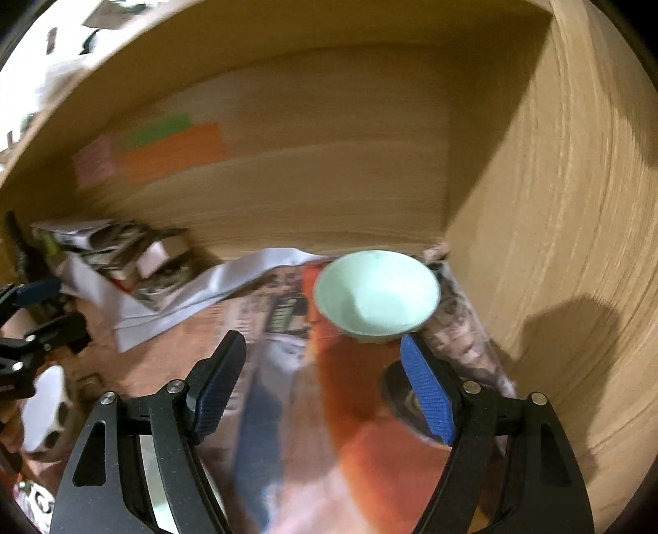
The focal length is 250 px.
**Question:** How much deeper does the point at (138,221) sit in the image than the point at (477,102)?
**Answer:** around 8.5 inches

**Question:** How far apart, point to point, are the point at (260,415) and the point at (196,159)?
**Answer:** around 14.1 inches

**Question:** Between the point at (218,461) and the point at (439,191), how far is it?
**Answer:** around 16.9 inches

